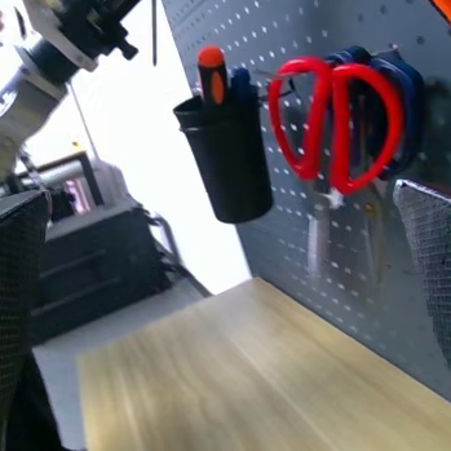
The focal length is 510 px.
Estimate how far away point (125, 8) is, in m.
0.374
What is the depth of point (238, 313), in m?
0.671
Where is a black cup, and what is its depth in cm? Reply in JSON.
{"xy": [224, 133], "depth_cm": 43.6}
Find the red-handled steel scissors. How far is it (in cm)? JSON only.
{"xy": [332, 78], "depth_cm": 30.2}
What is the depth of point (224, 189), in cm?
46.8
